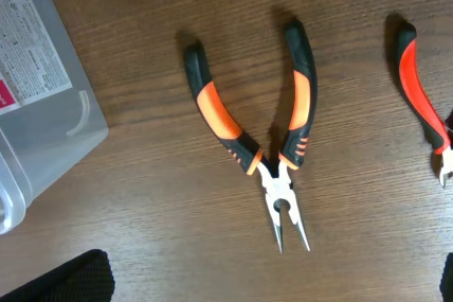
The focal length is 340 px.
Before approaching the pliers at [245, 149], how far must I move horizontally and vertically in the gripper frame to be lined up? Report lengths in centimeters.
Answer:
Left 2.1 cm, down 2.6 cm.
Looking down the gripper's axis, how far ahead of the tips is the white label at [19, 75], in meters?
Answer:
About 0.102 m.
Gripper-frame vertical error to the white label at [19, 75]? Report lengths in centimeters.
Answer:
Up 3.0 cm.
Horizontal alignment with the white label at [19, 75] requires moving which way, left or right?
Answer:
Left.
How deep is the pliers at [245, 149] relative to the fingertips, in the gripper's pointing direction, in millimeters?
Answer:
About 130 mm.
